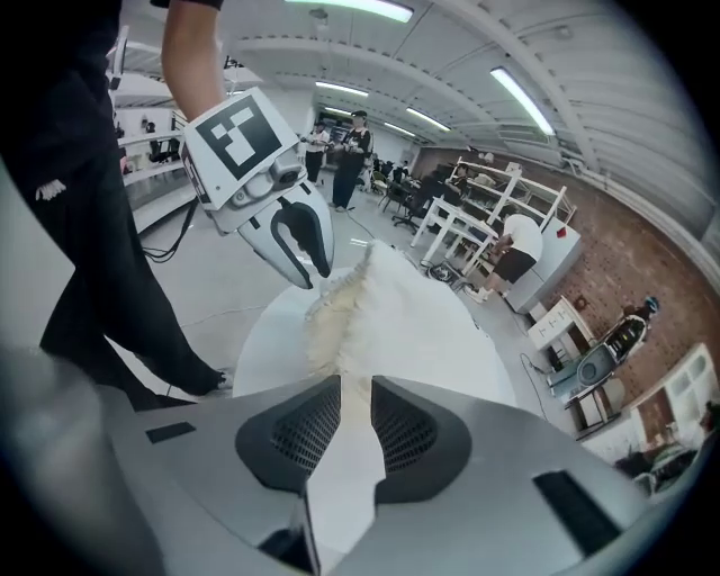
**Question:** Estimate depth: the surface at (x=398, y=137). Answer in cm. Digits only.
**Answer:** 428

**Question:** Please report the distance between the lens and the surface at (x=357, y=198). Answer in cm. Digits only.
**Answer:** 365

**Question:** what is distance of the surface at (x=358, y=190) to the camera
Answer in cm. Digits only.
**Answer:** 443

**Question:** How much distance separates the camera from the surface at (x=471, y=203) (cm)? Digits only.
**Answer:** 286

**Question:** Find the distance between the surface at (x=340, y=258) and the camera. Answer in cm. Digits only.
**Answer:** 165

**Question:** Depth to the surface at (x=389, y=233), please. Answer in cm. Digits only.
**Answer:** 252

**Question:** Say the depth of the surface at (x=468, y=285). Answer in cm. Digits only.
**Answer:** 203

